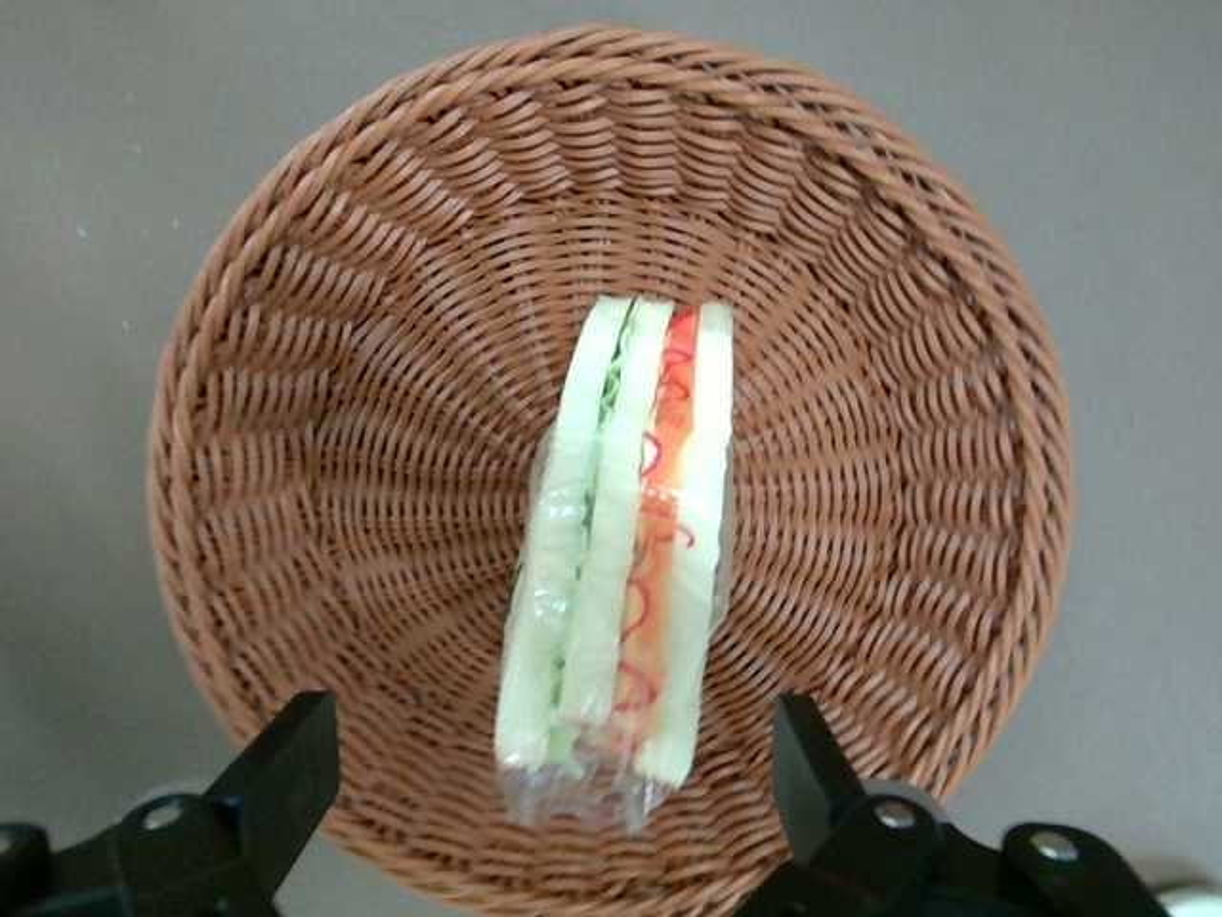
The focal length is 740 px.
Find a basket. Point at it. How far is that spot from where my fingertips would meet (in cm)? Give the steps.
Where the fingertips would meet: pixel (561, 705), depth: about 16.3 cm
Basket: pixel (344, 289), depth: about 25.3 cm
Forward = object depth - fingertip depth = 25.3 - 16.3 = 9.0 cm
Right of the fingertips: about -8.1 cm
Down from the fingertips: about -11.4 cm
Distance = sqrt(forward^2 + right^2 + down^2) = sqrt(9.0^2 + (-8.1)^2 + (-11.4)^2) = 16.6 cm
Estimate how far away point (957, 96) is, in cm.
26.4
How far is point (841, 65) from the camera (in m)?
0.264
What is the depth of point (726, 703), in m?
0.288
